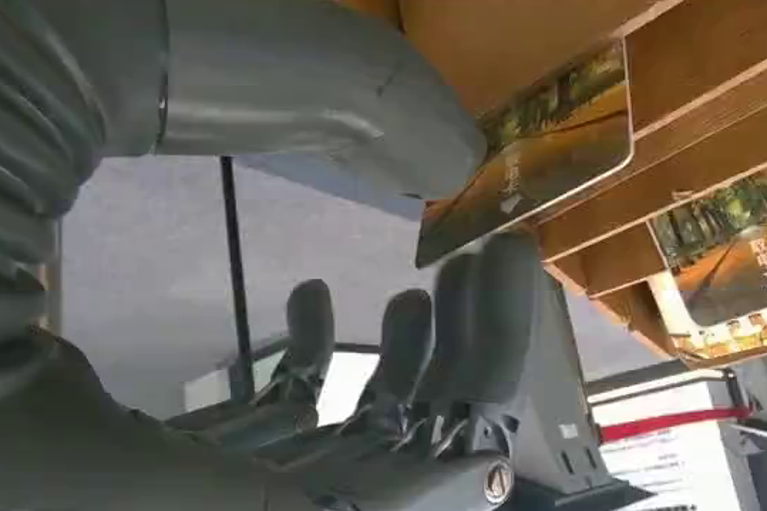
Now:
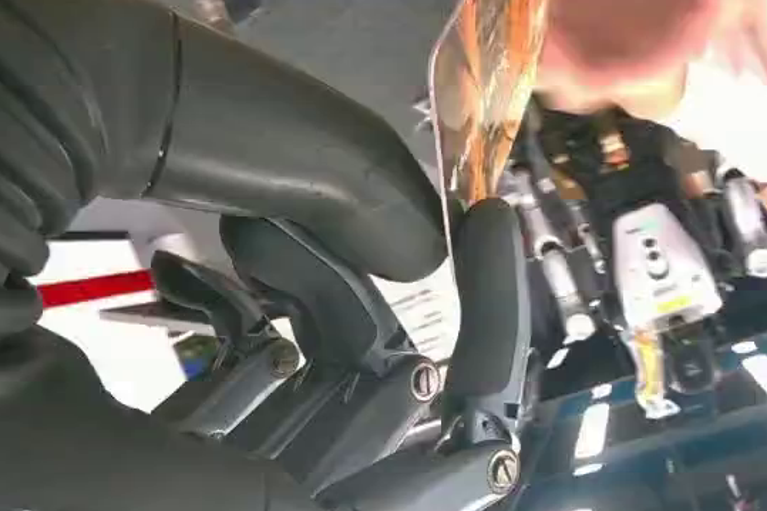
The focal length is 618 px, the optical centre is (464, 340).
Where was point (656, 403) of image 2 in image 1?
out of view
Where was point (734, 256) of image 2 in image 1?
out of view
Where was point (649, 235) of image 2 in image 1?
out of view
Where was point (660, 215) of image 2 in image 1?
out of view
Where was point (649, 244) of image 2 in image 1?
out of view
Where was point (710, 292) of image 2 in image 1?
out of view
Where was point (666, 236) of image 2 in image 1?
out of view
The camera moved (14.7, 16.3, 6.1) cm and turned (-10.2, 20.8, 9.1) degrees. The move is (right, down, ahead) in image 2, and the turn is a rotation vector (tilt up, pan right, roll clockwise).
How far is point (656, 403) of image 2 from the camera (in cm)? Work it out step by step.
Same point in image 1: out of view, so can't triangulate
Estimated depth ≈ 202.1 cm
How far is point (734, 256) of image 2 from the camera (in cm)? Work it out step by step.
Same point in image 1: out of view, so can't triangulate
Estimated depth ≈ 193.6 cm
